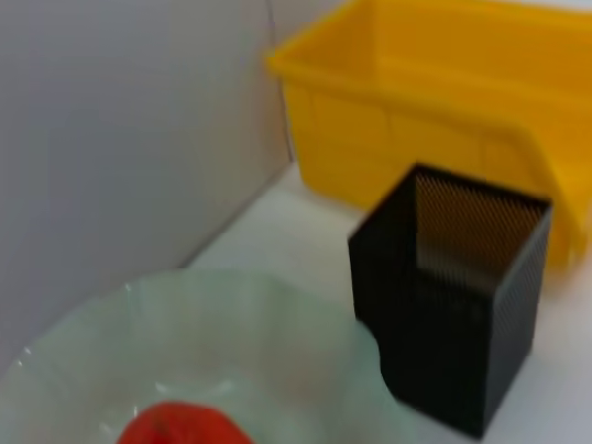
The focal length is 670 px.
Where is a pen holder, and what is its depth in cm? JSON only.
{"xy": [455, 301], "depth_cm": 30.2}
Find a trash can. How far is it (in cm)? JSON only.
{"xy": [438, 126], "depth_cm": 40.3}
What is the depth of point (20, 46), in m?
0.339
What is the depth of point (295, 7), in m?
0.512
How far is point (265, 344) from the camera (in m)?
0.384
